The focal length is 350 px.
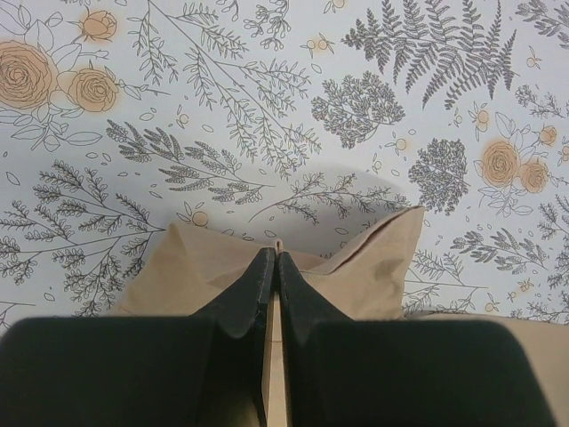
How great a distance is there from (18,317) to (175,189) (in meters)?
0.127

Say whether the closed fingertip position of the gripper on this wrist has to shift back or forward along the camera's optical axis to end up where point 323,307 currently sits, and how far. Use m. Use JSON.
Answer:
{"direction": "back", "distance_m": 0.063}

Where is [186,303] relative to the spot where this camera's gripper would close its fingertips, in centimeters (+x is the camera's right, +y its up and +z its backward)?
(-5.4, -3.5, -6.3)

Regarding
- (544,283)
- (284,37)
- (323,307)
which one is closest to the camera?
(323,307)

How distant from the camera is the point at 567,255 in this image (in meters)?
0.325

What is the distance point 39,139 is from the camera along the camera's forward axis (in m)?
0.211

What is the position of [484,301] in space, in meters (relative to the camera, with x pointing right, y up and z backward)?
(0.183, -0.075, -0.306)

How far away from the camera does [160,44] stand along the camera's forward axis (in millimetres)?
222

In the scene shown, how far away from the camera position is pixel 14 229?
212 millimetres

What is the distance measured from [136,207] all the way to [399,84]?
21.3 cm

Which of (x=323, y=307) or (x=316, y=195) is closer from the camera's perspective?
(x=323, y=307)

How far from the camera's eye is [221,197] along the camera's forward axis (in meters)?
0.241

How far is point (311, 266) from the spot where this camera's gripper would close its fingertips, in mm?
105

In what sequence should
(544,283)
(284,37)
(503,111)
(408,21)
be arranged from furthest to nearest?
(544,283)
(503,111)
(408,21)
(284,37)

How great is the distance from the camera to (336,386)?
30mm

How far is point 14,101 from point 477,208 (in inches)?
13.60

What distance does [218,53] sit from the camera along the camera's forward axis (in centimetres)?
23.2

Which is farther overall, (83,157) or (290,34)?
(290,34)

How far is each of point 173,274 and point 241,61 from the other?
0.148 m

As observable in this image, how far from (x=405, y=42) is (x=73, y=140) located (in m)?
0.246

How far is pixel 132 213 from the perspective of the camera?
22.8cm

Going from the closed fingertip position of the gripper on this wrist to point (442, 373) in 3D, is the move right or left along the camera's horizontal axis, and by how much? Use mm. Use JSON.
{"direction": "right", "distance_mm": 16}

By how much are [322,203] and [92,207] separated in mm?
156

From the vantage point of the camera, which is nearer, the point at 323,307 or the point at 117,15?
the point at 323,307

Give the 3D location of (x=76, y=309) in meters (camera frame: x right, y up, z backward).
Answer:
(-0.131, -0.060, -0.225)

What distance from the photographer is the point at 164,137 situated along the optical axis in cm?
22.8

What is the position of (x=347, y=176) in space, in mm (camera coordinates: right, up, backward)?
(52, 30, -263)
